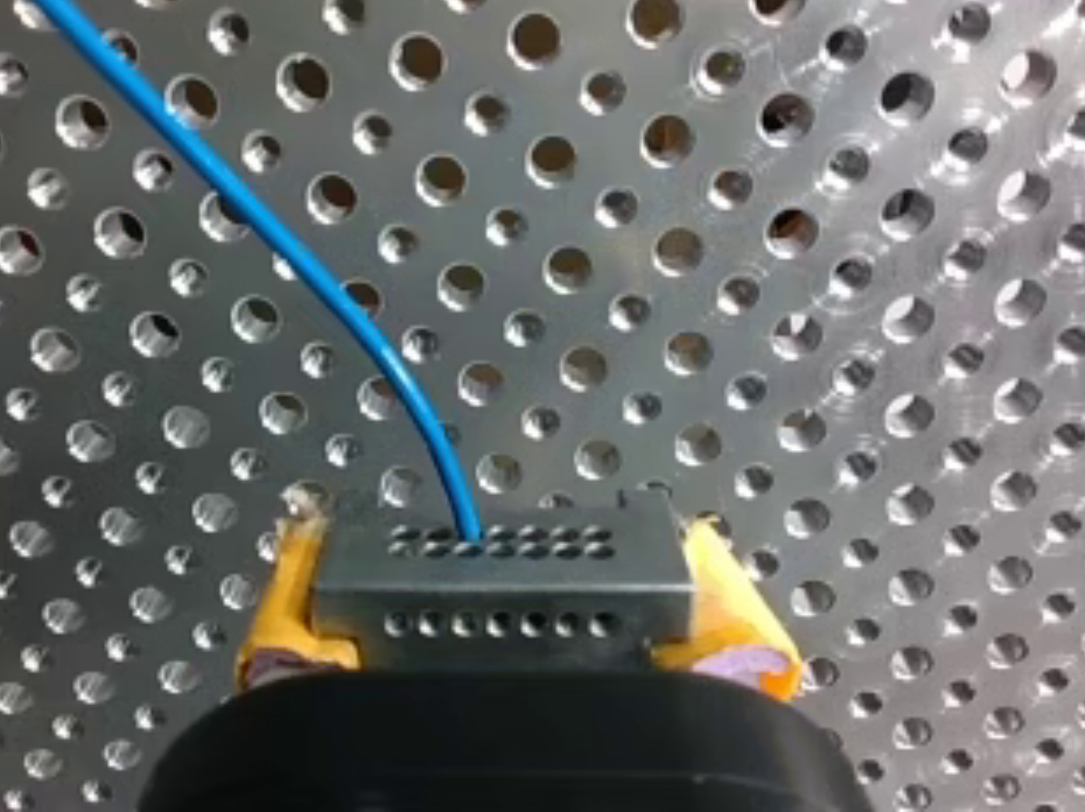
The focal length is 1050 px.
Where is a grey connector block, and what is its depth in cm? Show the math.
Location: (565, 593)
Opposite edges: (316, 579), (691, 579)
Apparent size = 691 − 316 = 375 px
True size ≈ 4.0 cm
Distance = focal length × true size ÷ apparent size = 1050 × 4.0 ÷ 375 = 11.2 cm
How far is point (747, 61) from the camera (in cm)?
17.7
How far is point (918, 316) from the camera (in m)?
0.20
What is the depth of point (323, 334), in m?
0.20
